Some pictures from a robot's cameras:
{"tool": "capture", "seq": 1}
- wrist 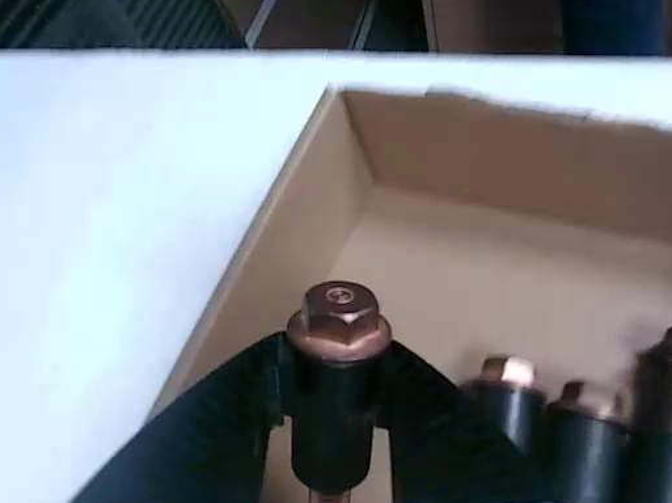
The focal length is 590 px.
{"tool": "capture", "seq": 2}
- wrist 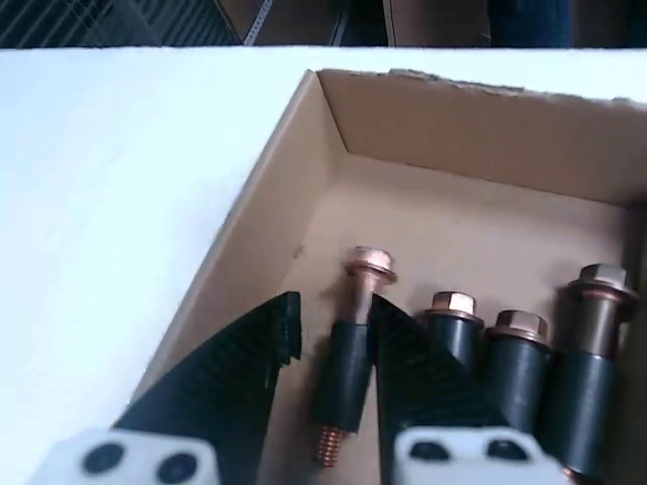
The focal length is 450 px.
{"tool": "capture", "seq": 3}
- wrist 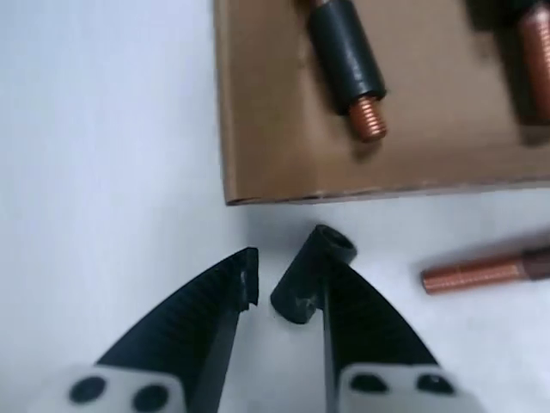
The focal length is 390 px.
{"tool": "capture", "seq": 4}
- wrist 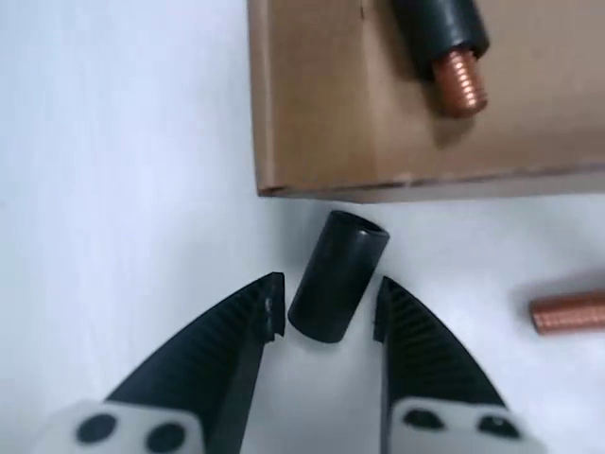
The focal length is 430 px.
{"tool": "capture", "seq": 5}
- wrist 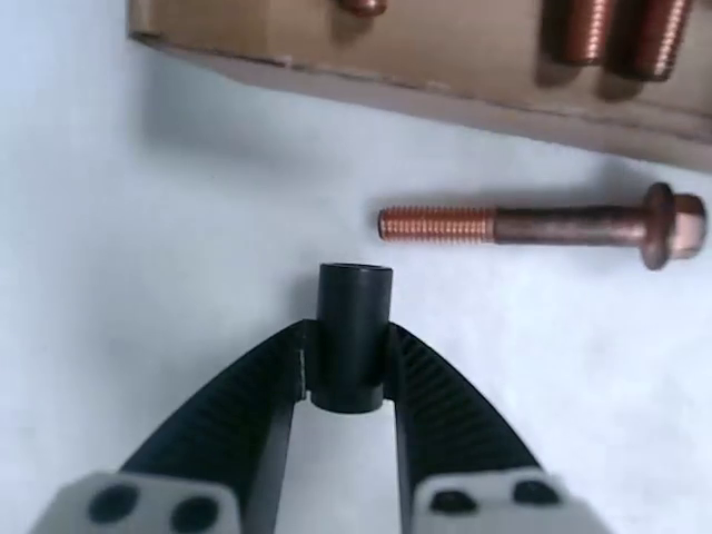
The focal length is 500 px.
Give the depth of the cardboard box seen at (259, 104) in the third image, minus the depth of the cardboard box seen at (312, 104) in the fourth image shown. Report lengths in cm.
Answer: 2.9
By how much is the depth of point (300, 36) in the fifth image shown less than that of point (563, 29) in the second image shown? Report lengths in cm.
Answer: 50.6
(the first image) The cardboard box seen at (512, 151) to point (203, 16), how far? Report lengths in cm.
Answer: 83.9
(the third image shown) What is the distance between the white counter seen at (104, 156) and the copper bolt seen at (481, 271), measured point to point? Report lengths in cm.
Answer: 20.1
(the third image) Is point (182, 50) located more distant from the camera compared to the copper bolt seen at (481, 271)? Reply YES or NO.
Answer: YES
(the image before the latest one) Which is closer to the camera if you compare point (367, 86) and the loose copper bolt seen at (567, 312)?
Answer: loose copper bolt seen at (567, 312)
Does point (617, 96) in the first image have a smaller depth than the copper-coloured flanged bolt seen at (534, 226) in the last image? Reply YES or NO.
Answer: NO
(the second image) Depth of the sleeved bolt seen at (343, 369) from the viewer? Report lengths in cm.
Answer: 15.5
